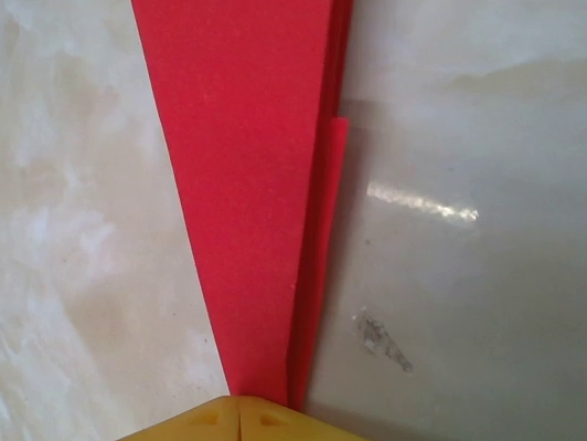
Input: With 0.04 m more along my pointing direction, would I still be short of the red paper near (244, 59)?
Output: No
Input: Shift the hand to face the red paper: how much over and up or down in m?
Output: The planar move that aligns the end effector with the red paper is 0.00 m right and 0.07 m up.
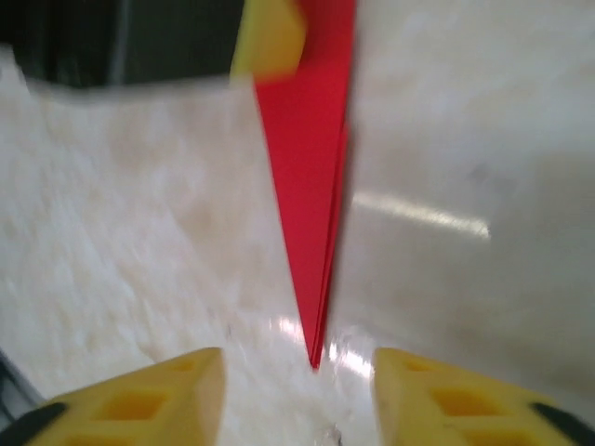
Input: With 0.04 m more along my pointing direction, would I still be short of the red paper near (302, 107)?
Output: Yes
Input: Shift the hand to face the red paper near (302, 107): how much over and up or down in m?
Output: The planar move that aligns the end effector with the red paper near (302, 107) is 0.00 m right and 0.05 m up.
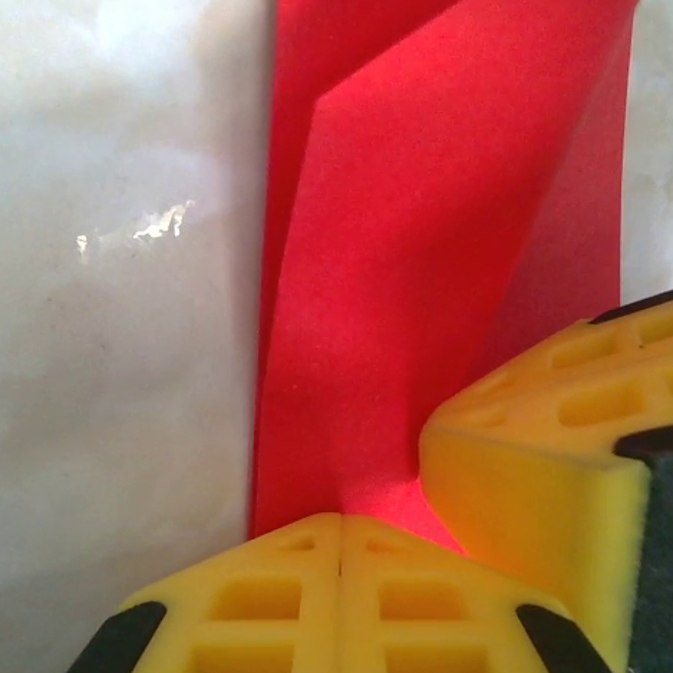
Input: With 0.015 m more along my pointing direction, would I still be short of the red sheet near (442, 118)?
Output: Yes
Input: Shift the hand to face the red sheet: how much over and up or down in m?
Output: The planar move that aligns the end effector with the red sheet is 0.02 m right and 0.06 m up.
